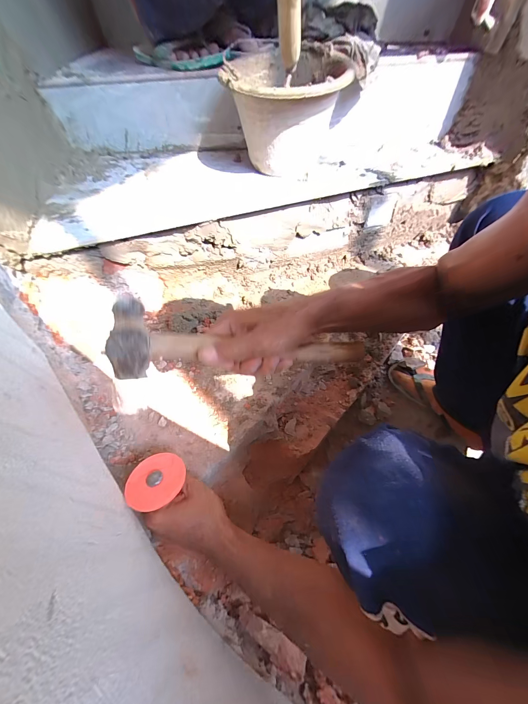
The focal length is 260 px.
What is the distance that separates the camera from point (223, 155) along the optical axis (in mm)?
674

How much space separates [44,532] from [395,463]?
258mm

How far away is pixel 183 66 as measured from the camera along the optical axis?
0.60m

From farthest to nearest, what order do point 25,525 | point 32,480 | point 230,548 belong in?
point 230,548 → point 32,480 → point 25,525

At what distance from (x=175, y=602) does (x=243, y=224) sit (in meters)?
0.62

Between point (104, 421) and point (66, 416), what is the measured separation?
151 millimetres

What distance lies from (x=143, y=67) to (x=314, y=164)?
0.47 meters

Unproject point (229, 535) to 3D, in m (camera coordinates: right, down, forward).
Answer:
(-0.043, 0.233, 0.337)

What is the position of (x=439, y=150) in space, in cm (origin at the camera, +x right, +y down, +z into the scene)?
(41.4, -47.6, 62.3)

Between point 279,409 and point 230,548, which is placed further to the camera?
point 279,409

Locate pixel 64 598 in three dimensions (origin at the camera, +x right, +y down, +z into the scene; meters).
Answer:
(-0.120, 0.148, 0.159)

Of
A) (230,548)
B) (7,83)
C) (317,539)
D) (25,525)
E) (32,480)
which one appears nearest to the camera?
(25,525)

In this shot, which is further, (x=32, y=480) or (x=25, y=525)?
(x=32, y=480)

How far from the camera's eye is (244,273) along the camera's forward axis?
0.67 meters

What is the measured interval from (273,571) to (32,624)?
9.70 inches

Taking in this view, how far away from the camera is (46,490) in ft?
0.70

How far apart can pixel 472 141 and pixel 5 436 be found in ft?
3.16

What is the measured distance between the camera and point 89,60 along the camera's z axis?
686mm

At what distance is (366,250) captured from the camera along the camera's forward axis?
0.72 m

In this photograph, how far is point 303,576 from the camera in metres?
0.30

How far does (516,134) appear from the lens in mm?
550

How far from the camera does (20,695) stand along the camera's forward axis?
10.6cm

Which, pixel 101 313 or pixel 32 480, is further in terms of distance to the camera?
pixel 101 313
